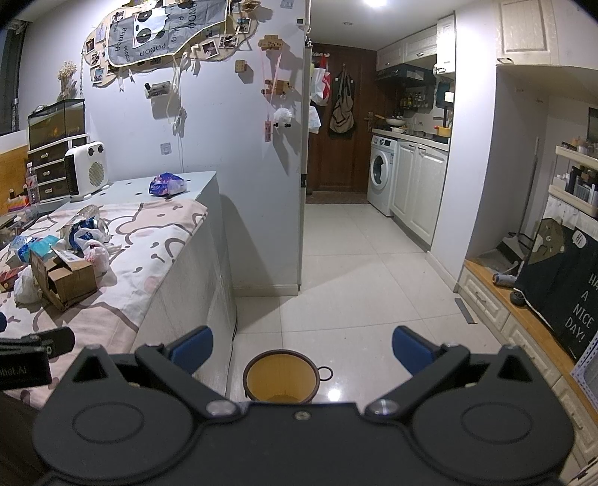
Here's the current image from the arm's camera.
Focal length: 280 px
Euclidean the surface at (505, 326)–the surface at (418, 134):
212.8 centimeters
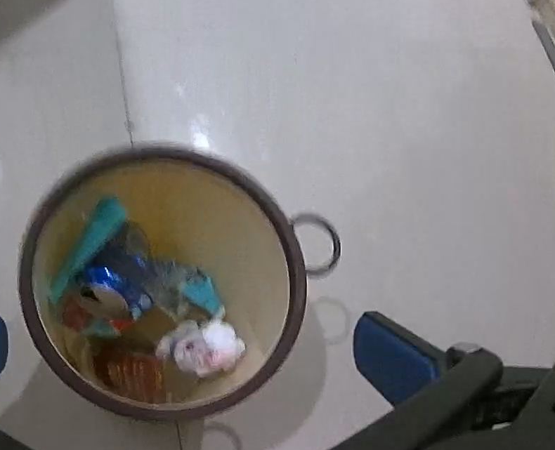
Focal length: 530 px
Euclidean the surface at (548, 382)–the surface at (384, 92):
93.1 centimeters
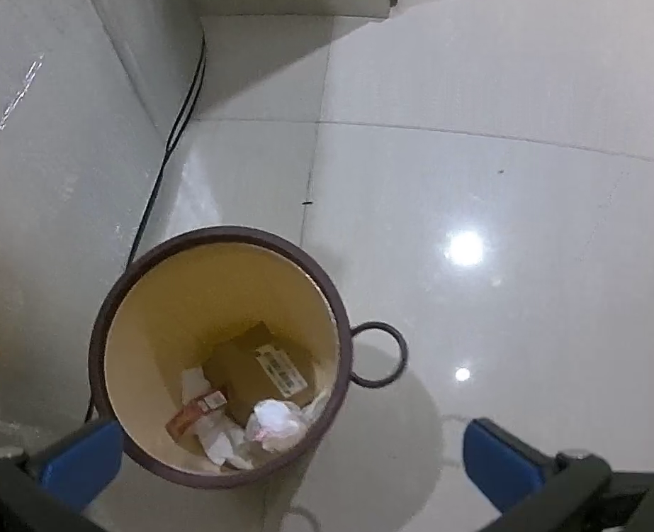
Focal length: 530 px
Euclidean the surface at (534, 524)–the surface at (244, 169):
83.1 centimeters
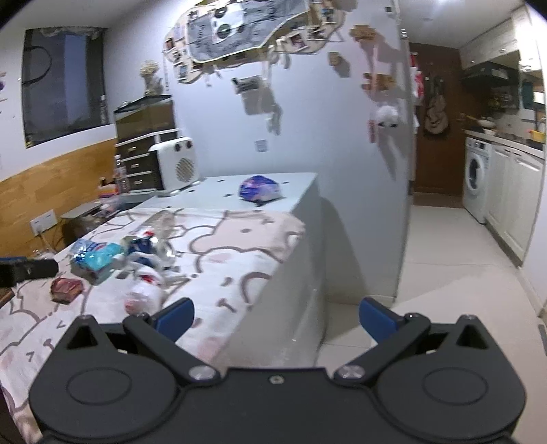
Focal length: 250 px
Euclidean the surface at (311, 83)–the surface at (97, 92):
143.7 centimeters
